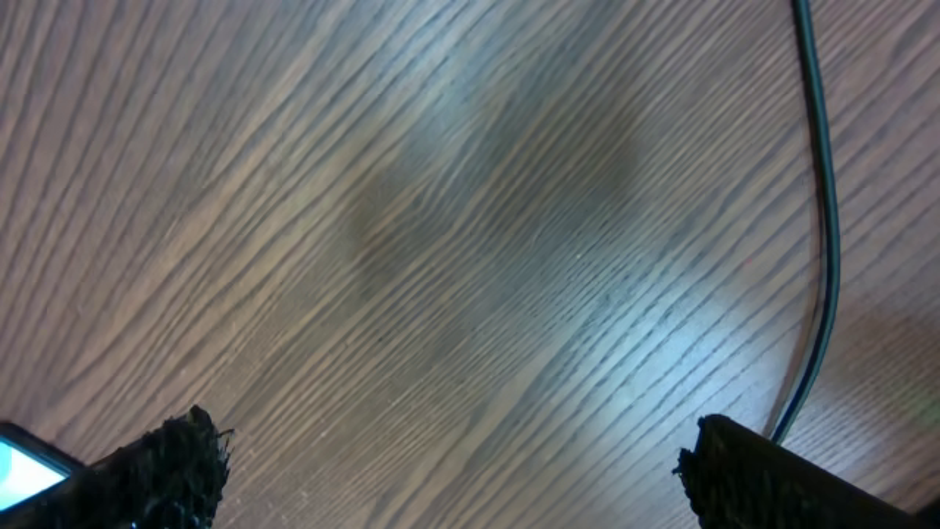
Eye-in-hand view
quick check: the phone at column 37, row 465 left or right of the tool tip
Reply in plain English. Answer: Confirmed: left.
Please tell me the depth of the phone at column 37, row 465 as seen from the camera. Report lengths in centimetres. Reply in plain English. Answer: 25.0 cm from the camera.
